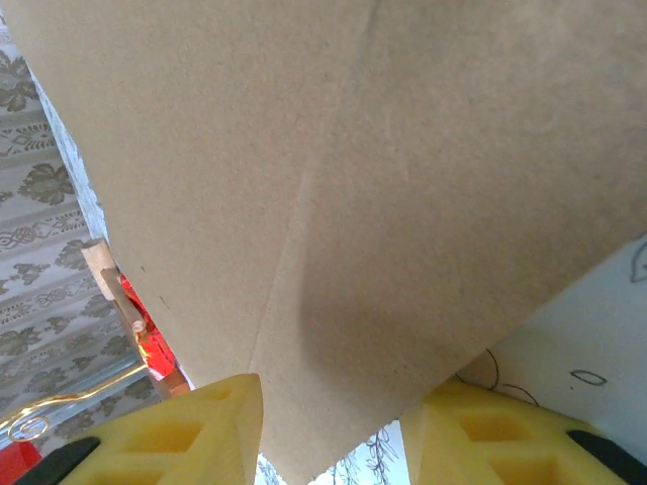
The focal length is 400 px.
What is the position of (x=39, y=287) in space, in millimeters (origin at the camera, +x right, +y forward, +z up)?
(-452, 616, -72)

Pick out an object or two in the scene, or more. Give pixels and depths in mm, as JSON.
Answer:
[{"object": "cardboard", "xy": [354, 152], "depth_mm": 75}]

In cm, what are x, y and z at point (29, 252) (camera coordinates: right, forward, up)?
(-43.2, 56.8, -1.4)

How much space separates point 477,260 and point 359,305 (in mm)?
33

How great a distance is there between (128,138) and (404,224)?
0.480 ft

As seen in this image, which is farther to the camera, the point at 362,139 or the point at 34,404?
the point at 34,404

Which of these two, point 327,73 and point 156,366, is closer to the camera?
point 327,73

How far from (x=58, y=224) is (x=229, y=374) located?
0.522m

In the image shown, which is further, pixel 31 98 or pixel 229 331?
pixel 31 98

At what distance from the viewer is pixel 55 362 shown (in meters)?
0.739

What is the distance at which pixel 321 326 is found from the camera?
10.4 centimetres

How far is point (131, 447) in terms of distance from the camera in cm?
6.3

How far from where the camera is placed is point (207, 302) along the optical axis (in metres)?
0.174

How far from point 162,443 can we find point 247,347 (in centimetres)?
8.3

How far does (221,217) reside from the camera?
0.127 meters

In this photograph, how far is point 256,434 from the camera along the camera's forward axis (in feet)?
0.292

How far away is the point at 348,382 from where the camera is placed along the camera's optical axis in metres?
0.103

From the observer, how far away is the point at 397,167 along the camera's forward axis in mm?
68
